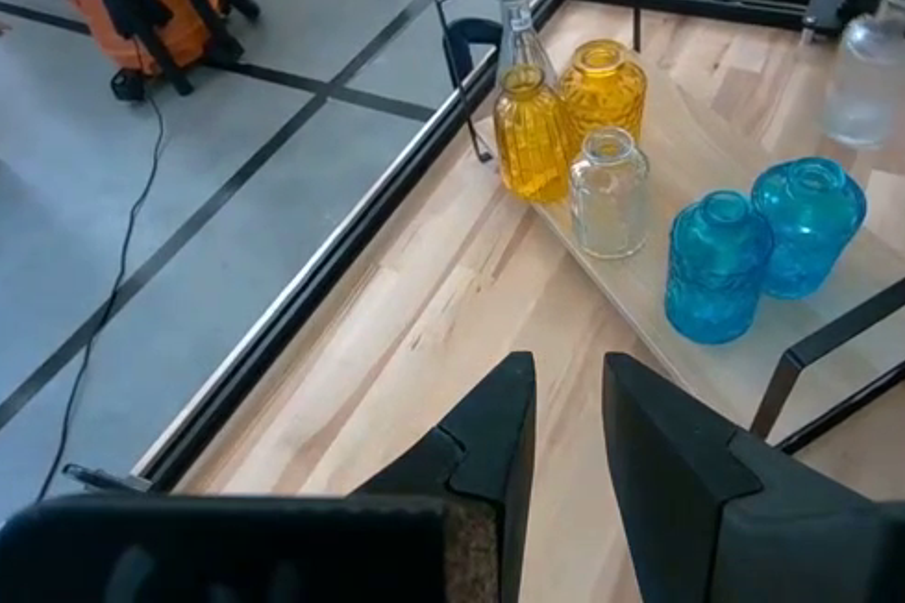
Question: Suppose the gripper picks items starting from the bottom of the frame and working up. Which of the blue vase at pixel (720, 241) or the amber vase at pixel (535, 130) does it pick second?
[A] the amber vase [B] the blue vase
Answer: A

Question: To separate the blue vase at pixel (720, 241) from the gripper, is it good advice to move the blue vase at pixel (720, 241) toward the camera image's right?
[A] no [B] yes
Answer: B

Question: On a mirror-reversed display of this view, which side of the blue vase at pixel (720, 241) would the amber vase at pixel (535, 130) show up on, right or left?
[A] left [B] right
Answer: B

